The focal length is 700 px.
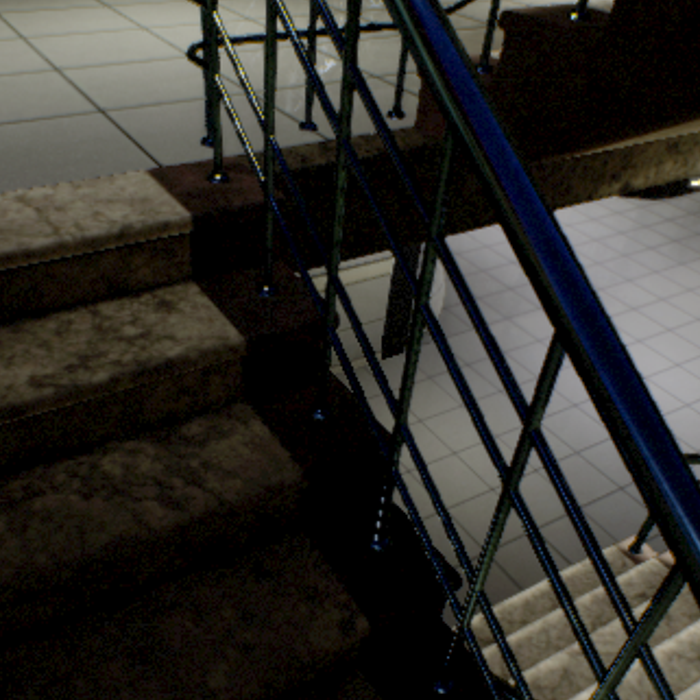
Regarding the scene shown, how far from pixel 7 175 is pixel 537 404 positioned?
141 centimetres

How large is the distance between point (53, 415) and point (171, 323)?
1.08 feet

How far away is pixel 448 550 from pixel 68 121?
4.23 m

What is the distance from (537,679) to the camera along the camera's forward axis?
12.8 feet

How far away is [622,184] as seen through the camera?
268cm

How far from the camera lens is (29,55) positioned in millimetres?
2622

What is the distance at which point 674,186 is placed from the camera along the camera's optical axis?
11.5 meters

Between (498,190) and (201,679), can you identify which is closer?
(498,190)

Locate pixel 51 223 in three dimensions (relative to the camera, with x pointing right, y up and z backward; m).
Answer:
(-0.66, 0.27, -1.51)

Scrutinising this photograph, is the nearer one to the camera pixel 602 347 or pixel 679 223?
pixel 602 347

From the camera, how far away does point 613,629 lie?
167 inches

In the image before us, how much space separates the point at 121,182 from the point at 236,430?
691 mm

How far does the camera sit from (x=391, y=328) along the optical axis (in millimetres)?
7180

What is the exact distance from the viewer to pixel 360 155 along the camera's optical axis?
1983 mm

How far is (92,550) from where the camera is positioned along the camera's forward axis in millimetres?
1215

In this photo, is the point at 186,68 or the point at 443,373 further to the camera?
the point at 443,373

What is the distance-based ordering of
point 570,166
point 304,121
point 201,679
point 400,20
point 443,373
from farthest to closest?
1. point 443,373
2. point 570,166
3. point 304,121
4. point 201,679
5. point 400,20

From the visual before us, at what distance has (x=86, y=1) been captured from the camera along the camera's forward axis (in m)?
3.48

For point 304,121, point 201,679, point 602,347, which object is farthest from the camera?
point 304,121

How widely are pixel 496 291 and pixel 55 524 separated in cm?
789

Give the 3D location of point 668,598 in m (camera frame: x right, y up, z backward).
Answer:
(0.40, -0.32, -0.88)

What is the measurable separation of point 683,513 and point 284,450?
849 millimetres

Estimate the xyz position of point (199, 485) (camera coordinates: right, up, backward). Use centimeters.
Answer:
(-31, -28, -138)
